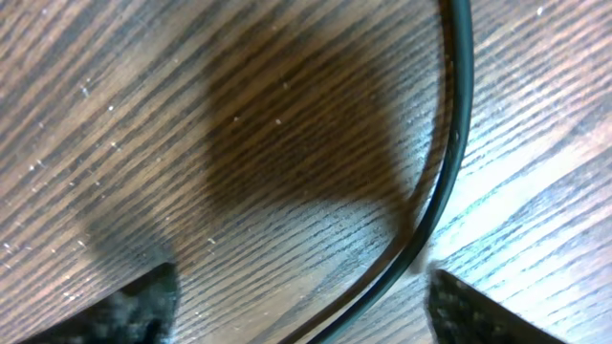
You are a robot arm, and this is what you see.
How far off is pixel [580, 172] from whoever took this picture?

Approximately 0.086 m.

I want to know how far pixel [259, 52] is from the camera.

Approximately 0.069 m.

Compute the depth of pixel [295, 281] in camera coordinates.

Approximately 0.102 m.

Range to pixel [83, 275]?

Approximately 0.098 m.

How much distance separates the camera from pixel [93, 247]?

Approximately 0.093 m.

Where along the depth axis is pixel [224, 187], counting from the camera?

Approximately 0.085 m.

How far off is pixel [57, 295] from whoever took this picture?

Approximately 0.102 m.

